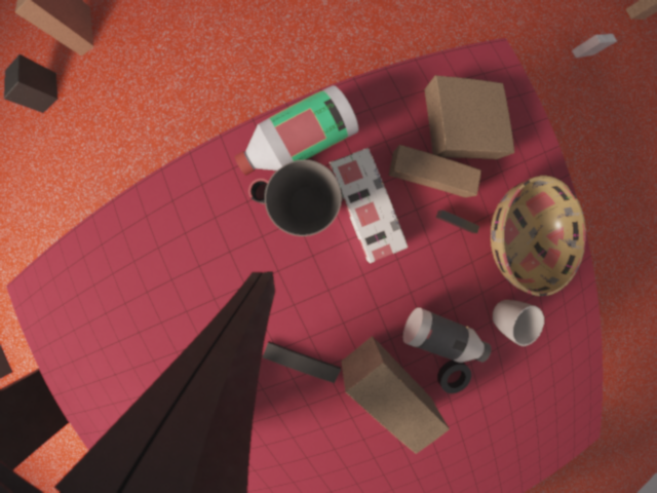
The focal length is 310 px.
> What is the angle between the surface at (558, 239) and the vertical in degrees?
35
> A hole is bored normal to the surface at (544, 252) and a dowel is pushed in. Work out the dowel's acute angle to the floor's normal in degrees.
41
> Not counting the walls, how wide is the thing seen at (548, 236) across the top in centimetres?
16
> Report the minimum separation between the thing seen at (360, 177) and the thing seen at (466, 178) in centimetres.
2
